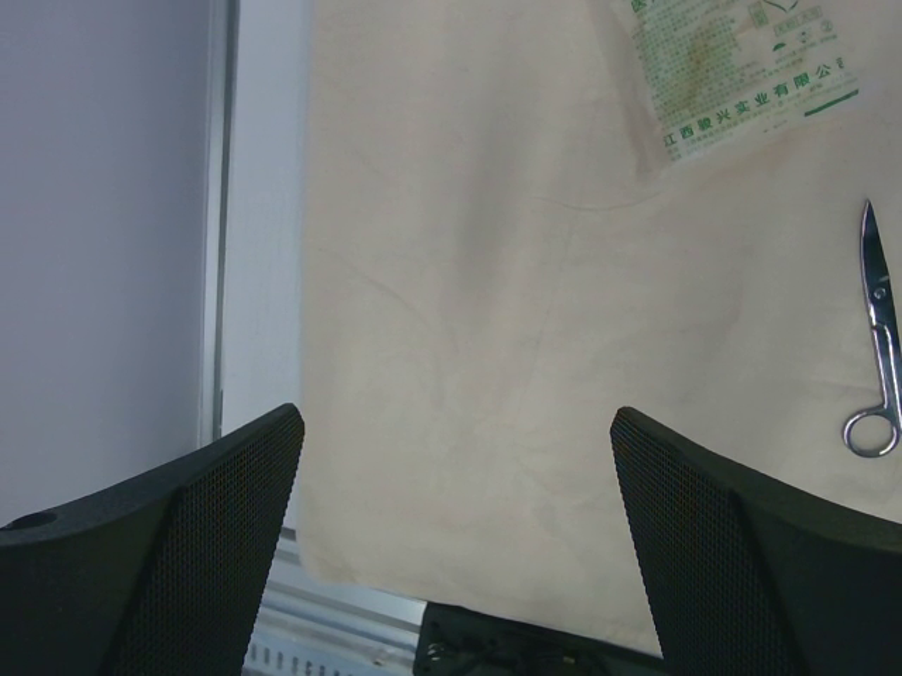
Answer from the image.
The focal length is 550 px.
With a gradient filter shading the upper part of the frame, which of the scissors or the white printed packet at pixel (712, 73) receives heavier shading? the white printed packet
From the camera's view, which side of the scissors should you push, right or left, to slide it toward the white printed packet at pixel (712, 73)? right
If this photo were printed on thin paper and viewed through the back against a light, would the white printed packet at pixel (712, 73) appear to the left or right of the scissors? right
